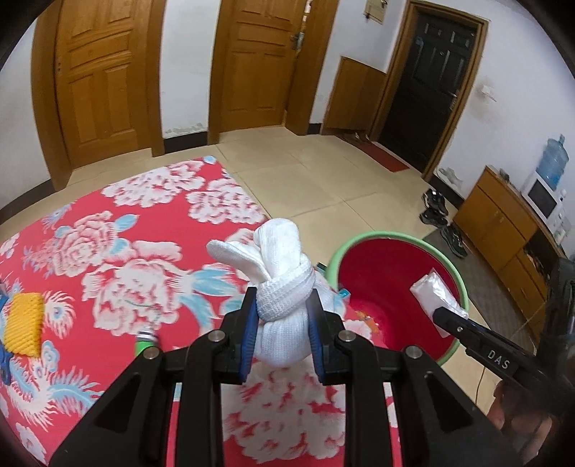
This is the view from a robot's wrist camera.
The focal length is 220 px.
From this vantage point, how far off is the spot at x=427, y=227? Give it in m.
The spot at x=427, y=227 sits 1.33 metres from the camera.
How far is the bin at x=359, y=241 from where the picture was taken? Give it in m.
In camera coordinates, the bin at x=359, y=241 has a depth of 0.34 metres.
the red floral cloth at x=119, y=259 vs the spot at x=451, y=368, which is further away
Seen from the camera, of the red floral cloth at x=119, y=259 and the spot at x=451, y=368 the further one is the spot at x=451, y=368.
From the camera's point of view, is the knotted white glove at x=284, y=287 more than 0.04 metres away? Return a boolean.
True
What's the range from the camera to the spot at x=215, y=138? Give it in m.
The distance between the lens and the spot at x=215, y=138 is 1.59 metres.
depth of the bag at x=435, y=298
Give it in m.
The photo places the bag at x=435, y=298 at a depth of 0.18 metres.
